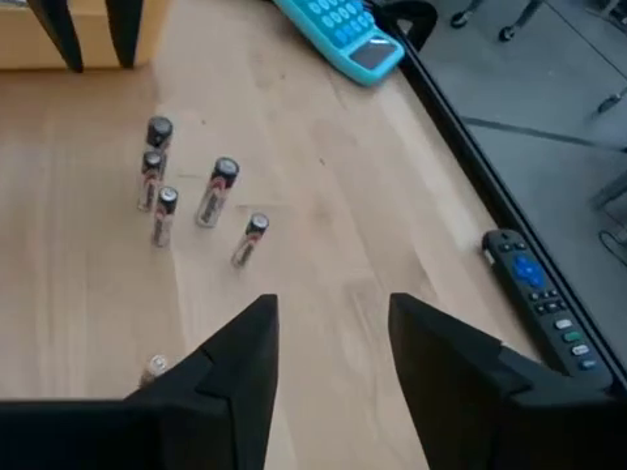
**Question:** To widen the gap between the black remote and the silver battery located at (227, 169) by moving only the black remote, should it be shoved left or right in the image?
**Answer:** right

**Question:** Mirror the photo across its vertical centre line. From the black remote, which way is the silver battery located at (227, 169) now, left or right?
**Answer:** right

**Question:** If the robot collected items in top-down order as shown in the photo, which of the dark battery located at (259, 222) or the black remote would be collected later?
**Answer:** the black remote

